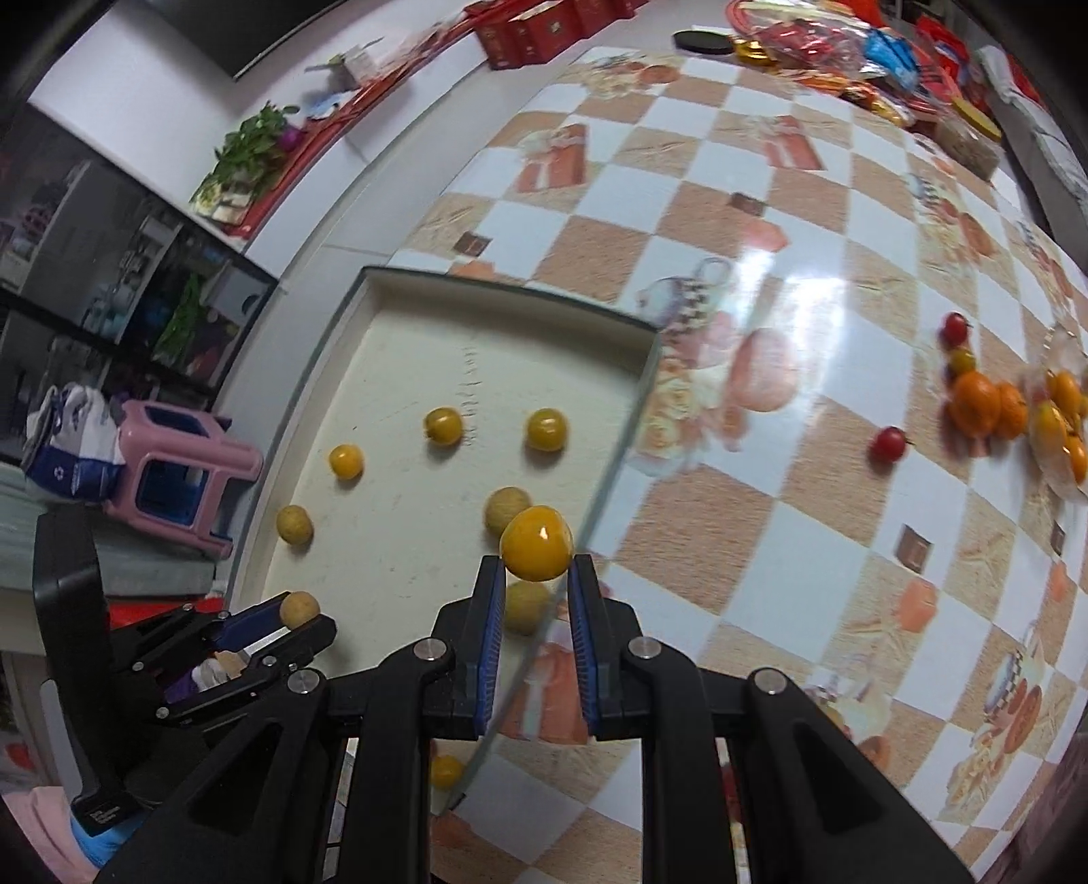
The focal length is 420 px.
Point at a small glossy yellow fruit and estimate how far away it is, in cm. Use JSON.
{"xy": [538, 545], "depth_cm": 11.3}
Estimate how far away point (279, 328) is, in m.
1.201
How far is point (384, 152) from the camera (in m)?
1.218
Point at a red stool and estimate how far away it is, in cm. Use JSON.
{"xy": [183, 458], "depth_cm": 84.5}
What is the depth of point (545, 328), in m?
0.238
